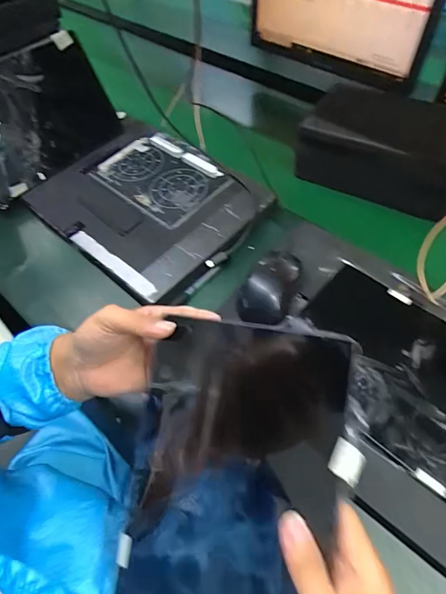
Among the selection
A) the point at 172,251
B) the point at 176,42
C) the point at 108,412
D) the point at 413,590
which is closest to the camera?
the point at 413,590

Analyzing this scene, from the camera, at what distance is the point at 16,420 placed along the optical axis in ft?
1.212

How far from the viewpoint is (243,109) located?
87.7cm

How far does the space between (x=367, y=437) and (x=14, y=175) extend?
624 millimetres

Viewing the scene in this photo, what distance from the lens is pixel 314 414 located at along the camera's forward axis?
54.2 centimetres

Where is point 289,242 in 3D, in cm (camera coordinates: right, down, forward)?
(9.3, -7.7, 53.3)

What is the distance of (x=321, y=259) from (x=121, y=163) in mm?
368

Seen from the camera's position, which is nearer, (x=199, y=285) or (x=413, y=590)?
(x=413, y=590)

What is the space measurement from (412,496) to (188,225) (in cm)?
41.5

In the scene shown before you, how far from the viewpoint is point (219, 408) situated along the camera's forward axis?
59.1 cm

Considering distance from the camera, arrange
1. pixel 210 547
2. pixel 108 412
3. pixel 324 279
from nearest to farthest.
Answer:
pixel 210 547
pixel 324 279
pixel 108 412

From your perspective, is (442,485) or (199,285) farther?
(199,285)

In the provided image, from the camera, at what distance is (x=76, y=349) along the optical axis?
34.2 cm

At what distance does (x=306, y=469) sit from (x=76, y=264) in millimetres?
456

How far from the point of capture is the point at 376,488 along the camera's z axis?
0.357 meters

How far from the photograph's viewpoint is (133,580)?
31.4 cm

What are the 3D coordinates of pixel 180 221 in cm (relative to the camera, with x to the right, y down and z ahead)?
(-6.2, -11.0, 54.9)

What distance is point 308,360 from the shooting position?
558 millimetres

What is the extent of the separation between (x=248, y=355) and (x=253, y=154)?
23.16 inches

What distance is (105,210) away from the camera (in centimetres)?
56.8

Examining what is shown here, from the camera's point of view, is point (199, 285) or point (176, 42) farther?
point (176, 42)

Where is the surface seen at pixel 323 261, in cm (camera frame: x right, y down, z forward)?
(13.3, -4.7, 50.2)

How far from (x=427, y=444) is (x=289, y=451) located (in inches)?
8.71
